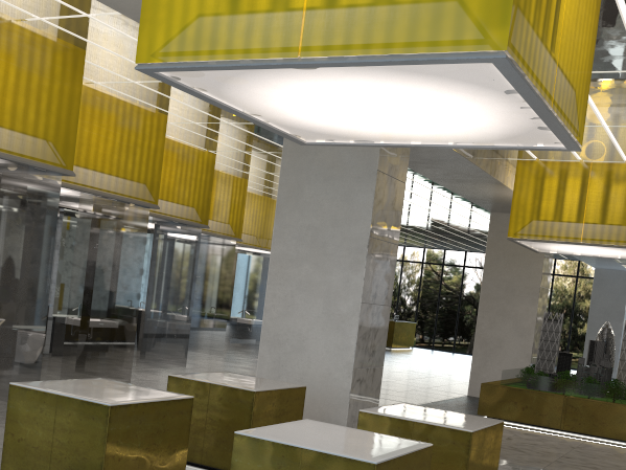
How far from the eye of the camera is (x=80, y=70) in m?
14.3

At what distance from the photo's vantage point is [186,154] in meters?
23.2

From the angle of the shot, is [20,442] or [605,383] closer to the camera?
[20,442]

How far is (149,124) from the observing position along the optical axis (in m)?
18.9

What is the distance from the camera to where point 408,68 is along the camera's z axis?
695cm

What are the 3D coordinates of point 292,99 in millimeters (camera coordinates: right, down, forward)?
(-208, -1228, 8392)

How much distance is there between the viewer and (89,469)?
8.11m

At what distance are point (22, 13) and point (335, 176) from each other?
205 inches

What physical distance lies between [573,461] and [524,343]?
32.7ft

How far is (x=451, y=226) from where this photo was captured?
38803mm

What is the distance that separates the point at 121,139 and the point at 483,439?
10.6 meters

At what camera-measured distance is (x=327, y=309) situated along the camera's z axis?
1387cm

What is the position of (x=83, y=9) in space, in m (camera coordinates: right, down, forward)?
(-3.15, -3.08, 12.21)

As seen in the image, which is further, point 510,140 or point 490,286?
point 490,286

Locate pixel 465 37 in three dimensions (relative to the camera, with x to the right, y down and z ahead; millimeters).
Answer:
(1022, -1340, 6496)

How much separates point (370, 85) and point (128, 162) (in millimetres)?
11531

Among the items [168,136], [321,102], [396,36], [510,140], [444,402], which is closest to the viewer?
[396,36]

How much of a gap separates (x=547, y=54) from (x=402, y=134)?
227 centimetres

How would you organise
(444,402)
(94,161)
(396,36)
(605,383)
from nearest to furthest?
(396,36)
(94,161)
(605,383)
(444,402)

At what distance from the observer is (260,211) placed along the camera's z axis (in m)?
34.1

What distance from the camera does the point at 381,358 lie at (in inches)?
580

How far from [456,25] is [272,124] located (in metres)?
3.46

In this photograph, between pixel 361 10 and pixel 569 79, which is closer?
pixel 361 10
